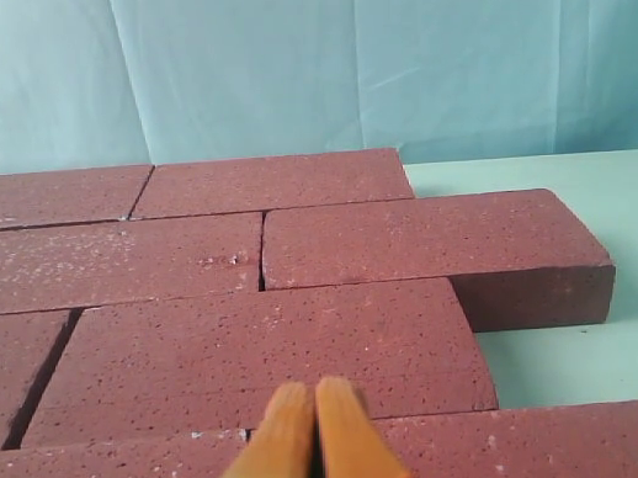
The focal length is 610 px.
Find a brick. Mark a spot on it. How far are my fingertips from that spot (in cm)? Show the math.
Where the fingertips would meet: pixel (318, 426), depth ≈ 12.0 cm
Brick: pixel (526, 266), depth ≈ 40.2 cm
Ahead = object depth - fingertip depth = 40.2 - 12.0 = 28.2 cm
Right of the fingertips ≈ 13.6 cm
Down from the fingertips ≈ -3.1 cm
Total distance = √(ahead² + right² + down²) = √(28.2² + 13.6² + (-3.1)²) = 31.5 cm
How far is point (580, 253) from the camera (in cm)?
41.2
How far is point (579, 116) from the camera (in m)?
0.719
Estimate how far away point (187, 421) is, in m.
0.301
